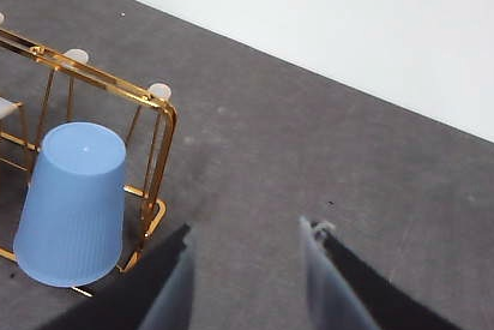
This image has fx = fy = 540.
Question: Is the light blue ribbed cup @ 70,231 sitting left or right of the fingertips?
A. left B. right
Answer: A

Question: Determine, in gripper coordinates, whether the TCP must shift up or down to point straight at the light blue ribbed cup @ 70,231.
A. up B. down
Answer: B

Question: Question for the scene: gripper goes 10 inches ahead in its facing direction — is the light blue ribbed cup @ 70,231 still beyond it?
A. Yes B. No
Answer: B

